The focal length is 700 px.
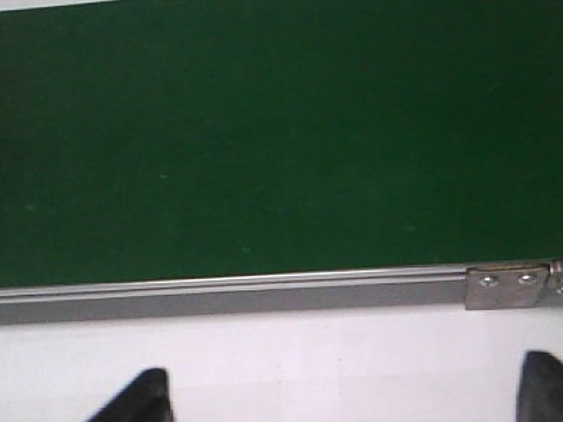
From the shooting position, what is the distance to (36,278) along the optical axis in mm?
320

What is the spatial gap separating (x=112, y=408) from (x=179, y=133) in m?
0.24

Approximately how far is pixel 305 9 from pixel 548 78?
4.68 inches

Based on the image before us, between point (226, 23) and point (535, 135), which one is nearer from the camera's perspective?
point (535, 135)

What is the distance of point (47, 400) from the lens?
372mm

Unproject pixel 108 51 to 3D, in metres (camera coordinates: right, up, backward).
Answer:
(-0.084, 0.078, -0.354)

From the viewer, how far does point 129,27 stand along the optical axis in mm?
357

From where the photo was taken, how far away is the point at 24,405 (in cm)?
37.3

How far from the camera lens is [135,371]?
36.8cm

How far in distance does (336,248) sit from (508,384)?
113 mm

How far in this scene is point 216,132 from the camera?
0.33 m

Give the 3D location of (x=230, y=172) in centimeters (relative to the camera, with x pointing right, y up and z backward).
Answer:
(-2.3, 1.8, -31.9)

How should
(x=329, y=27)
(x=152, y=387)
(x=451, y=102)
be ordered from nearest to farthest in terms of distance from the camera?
(x=152, y=387) → (x=451, y=102) → (x=329, y=27)

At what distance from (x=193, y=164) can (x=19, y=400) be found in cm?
16.1

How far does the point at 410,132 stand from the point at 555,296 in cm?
11.4

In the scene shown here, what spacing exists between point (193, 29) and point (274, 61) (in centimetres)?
4.6

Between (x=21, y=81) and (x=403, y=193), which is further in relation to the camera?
(x=21, y=81)

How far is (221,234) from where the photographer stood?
30.9 cm

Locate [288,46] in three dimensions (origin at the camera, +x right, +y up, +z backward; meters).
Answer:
(0.004, 0.079, -0.335)

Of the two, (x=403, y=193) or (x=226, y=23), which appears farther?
(x=226, y=23)

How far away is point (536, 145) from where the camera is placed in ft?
0.96

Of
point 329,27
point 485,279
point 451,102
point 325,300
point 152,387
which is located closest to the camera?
point 152,387

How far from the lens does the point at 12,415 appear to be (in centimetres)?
37.2
